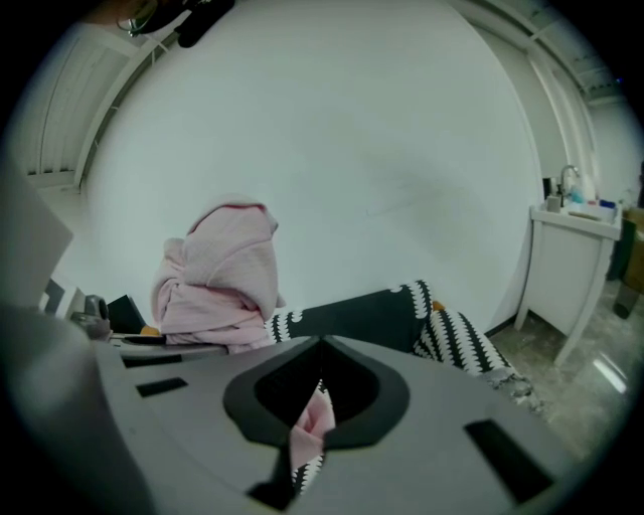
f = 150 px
Operator: Give me the depth of the spot at pixel <332, 286>. Measure in millimeters. Roughly is fine. Answer in a sentence.
Robot: I'd say 566 millimeters.
Operator: Can you tell if the spot at pixel <445, 325> is more than 700 millimeters away from the camera? Write 1 for yes and 0 for no.
Robot: 0
Operator: which of the spot at pixel <371, 278> and the spot at pixel <385, 178> does the camera see from farther away
Answer in a sentence.
Robot: It's the spot at pixel <371, 278>.
Operator: Roughly how far is the spot at pixel <332, 286> from the spot at pixel <371, 278> in the actual scene (millimeters)? Roughly is fine. Tell me briefly.
Robot: Somewhere around 150 millimeters.
Operator: Work out how far the spot at pixel <421, 207> is from the camera's viewpoint. Measure in millimeters. Roughly is fine. Tell me briefly.
Robot: Looks like 466 millimeters.
Operator: What's the z-distance of the spot at pixel <356, 132> from the camera (millimeters)? Roughly is fine. Tell me briefly.
Robot: Somewhere near 412 millimeters.
Operator: distance from camera to the spot at pixel <330, 332> (millimeters)? Roughly is fine. Tell me briefly.
Robot: About 528 millimeters from the camera.
Operator: Could you tell me how far apart the spot at pixel <385, 178> and the spot at pixel <445, 325> really are (millimeters)? Roughly is fine. Answer in a sentence.
Robot: I get 526 millimeters.
